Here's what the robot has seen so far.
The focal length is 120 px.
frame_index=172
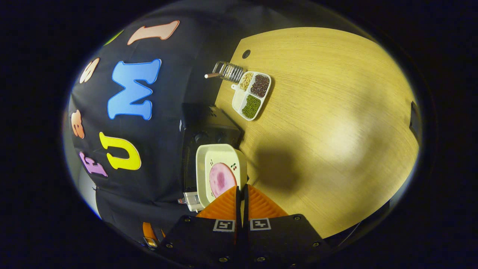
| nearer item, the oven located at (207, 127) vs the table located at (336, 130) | the table |
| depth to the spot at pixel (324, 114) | 7 inches |
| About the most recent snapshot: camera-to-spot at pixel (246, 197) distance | 4 inches |
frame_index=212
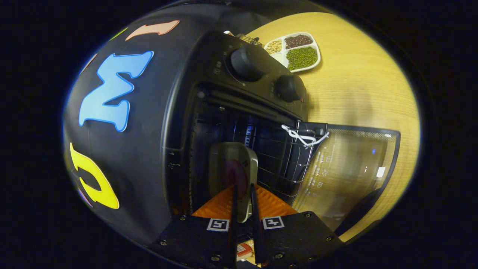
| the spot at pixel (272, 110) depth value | 5 inches |
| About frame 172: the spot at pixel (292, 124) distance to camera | 10 inches |
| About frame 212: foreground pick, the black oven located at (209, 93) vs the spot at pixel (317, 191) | the black oven located at (209, 93) |
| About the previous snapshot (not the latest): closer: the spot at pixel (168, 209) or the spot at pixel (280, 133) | the spot at pixel (280, 133) |
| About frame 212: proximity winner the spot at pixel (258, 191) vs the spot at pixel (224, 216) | the spot at pixel (224, 216) |
